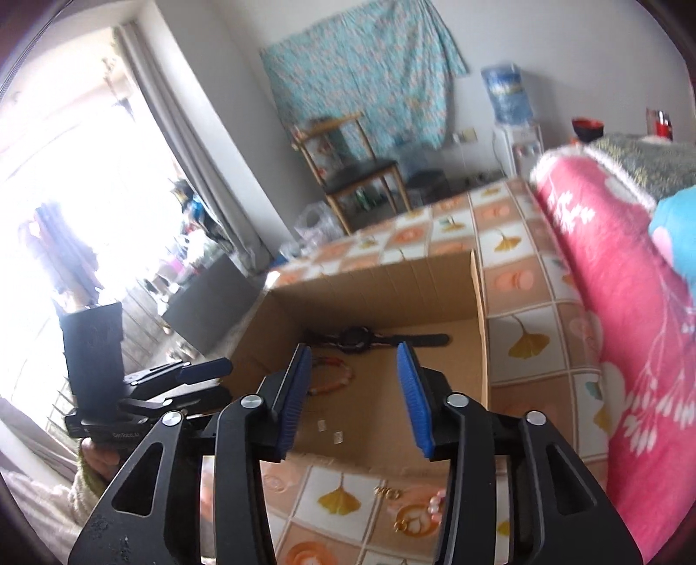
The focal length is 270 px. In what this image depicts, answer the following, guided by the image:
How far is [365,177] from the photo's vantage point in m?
1.100

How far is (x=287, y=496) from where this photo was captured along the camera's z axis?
22.2 cm

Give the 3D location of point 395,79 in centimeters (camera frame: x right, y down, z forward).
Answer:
(23.0, -115.1, 116.5)

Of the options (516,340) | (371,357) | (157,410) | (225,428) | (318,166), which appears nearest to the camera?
(225,428)

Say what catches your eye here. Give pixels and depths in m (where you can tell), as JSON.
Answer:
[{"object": "bracelet", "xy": [335, 374]}, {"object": "watch", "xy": [361, 339], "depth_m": 0.343}]

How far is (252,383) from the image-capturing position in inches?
12.66

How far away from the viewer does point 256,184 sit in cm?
132.8

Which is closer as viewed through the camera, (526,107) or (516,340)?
(516,340)

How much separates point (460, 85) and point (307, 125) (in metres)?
0.898

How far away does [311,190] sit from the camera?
5.582ft

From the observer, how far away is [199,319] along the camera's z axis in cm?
120.7

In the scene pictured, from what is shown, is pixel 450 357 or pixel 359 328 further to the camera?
pixel 359 328

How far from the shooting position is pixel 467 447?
0.056 m

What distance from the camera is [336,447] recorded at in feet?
0.830

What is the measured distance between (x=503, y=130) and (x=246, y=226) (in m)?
1.549

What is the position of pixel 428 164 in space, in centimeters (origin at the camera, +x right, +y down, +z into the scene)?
(44.4, -74.1, 146.6)

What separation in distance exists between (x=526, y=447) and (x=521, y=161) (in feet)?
4.973

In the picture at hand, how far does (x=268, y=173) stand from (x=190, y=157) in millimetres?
485
